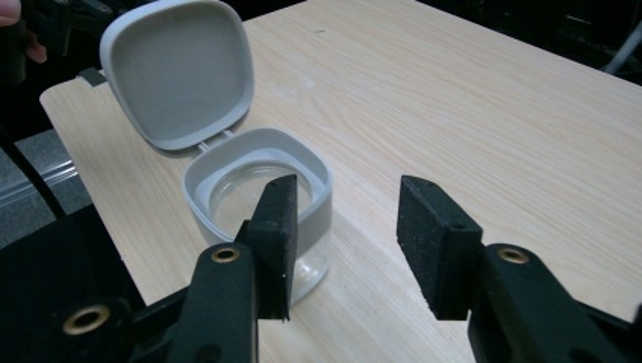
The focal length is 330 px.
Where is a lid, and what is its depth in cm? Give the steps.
Position in the image: (174, 49)
Endpoints: (115, 97), (246, 41)
Apparent size = √((246 − 115)² + (97 − 41)²) = 142 px
Real size ≈ 7.5 cm
Depth = focal length × real size ÷ apparent size = 330 × 7.5 ÷ 142 = 17.4 cm
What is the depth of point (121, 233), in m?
0.275
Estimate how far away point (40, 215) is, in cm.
101.8
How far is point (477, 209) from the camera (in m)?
0.295
